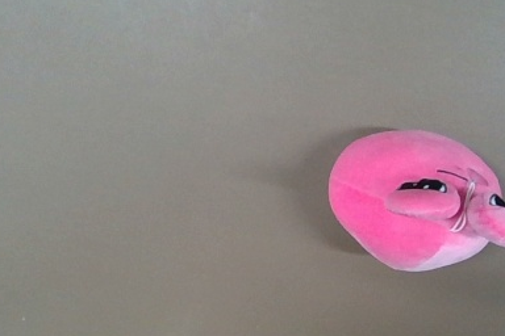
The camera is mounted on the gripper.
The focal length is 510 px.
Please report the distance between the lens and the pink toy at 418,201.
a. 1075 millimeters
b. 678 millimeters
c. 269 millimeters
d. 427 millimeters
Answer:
d
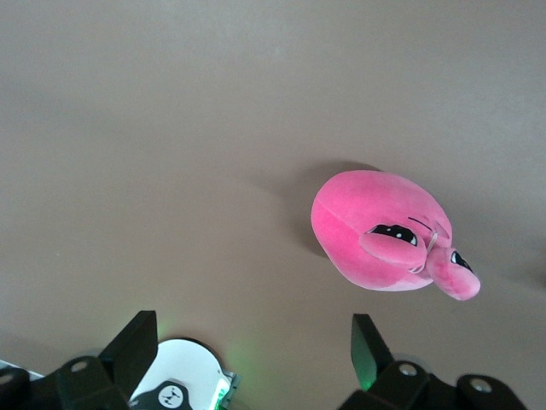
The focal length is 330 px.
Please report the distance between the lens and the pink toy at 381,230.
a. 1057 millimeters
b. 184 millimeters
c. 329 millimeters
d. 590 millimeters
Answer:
c
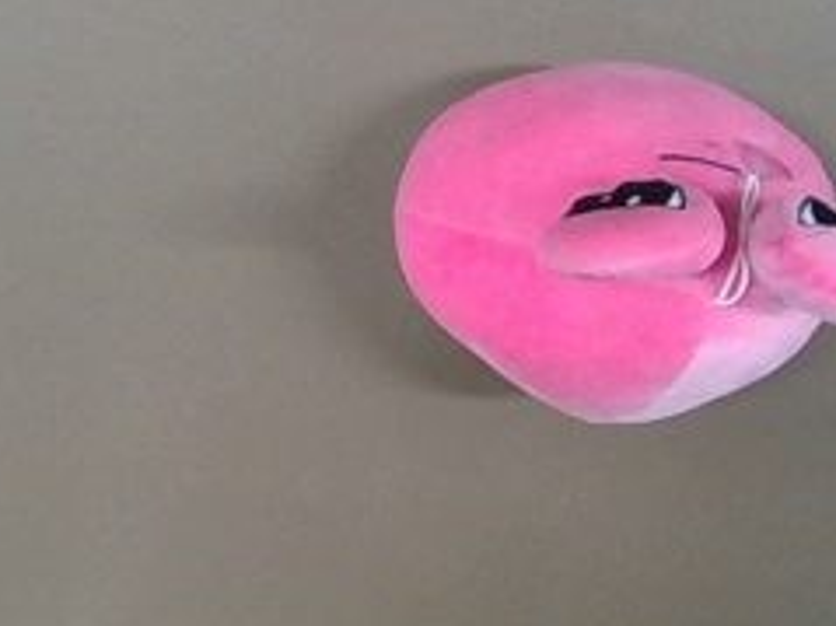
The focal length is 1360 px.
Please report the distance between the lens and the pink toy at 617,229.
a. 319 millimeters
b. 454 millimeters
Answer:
b
